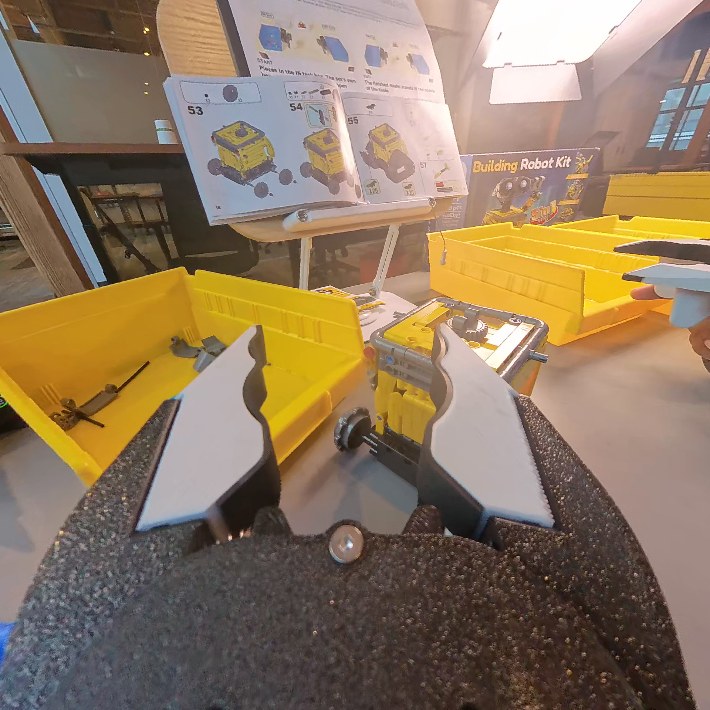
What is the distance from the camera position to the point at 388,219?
388 mm

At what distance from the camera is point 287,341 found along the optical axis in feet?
1.106

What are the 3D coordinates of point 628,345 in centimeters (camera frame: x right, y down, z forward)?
(34.8, -1.2, 37.8)

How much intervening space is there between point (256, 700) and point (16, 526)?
0.963 feet

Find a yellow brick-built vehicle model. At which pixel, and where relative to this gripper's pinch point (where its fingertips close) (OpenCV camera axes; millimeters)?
(415,345), offset (37, 9, 28)

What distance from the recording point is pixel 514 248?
0.607 meters

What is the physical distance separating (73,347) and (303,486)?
0.300 m

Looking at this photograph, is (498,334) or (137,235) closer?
(498,334)

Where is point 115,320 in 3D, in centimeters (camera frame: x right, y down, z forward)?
(-28.0, -4.0, 34.8)

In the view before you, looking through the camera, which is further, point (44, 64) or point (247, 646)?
point (44, 64)

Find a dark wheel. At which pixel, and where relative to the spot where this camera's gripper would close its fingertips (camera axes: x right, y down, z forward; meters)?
(351, 428), offset (-0.002, 0.072, 0.080)

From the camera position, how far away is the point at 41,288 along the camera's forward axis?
10.011 ft

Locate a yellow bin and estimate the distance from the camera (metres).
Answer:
(115, 307), 0.346 metres

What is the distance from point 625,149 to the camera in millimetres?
859

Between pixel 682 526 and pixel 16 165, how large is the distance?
106.39 inches

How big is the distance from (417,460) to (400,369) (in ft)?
0.225

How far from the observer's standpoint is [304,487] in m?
0.226

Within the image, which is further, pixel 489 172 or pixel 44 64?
pixel 44 64

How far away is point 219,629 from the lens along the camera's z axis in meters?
0.043

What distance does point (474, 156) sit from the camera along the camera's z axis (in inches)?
22.41
